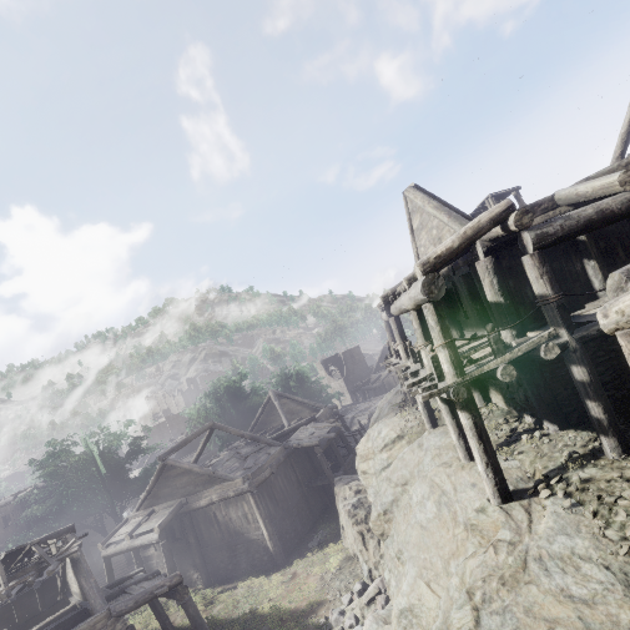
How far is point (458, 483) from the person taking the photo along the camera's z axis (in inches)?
397

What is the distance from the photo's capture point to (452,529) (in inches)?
361

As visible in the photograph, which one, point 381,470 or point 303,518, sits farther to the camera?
point 303,518

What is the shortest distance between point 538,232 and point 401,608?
8588 mm

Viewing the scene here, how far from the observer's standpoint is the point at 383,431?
59.9ft

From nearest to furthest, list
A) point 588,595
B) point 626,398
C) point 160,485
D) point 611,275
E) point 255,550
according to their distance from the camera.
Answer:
point 611,275 → point 588,595 → point 626,398 → point 255,550 → point 160,485

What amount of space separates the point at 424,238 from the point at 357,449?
10.3 meters

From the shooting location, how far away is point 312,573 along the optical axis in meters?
18.2

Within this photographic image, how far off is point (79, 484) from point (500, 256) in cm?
3586

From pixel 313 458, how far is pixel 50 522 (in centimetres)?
2406

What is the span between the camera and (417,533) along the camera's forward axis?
9948 millimetres

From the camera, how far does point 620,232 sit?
1031 centimetres

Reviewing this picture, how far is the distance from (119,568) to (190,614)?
80.7ft

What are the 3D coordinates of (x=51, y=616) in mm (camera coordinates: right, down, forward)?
(-10370, 11897, 15534)

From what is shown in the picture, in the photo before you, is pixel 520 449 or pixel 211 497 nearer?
pixel 520 449

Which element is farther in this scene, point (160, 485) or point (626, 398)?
point (160, 485)

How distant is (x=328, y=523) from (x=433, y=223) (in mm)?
18974

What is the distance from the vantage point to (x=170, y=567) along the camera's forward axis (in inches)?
813

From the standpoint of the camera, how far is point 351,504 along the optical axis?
17.3m

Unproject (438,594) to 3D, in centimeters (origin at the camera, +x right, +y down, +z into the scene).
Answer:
(250, 569, 817)

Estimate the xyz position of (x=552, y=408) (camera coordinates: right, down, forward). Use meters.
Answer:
(5.86, 2.33, 10.00)

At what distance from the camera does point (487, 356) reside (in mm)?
10324

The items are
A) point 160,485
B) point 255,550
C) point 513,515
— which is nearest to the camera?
point 513,515
